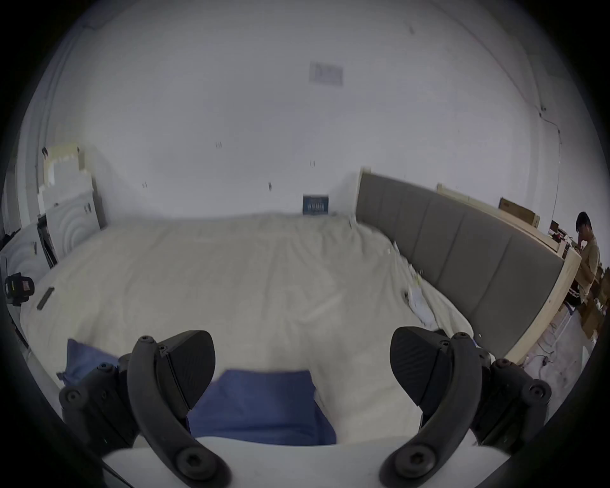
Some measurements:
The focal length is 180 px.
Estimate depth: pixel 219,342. ~14.0 in
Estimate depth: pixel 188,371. ~2.2 in
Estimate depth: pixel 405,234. ~24.9 in
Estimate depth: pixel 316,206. ~49.0 in
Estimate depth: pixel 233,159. ~39.8 in
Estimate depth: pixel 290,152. ~41.9 in
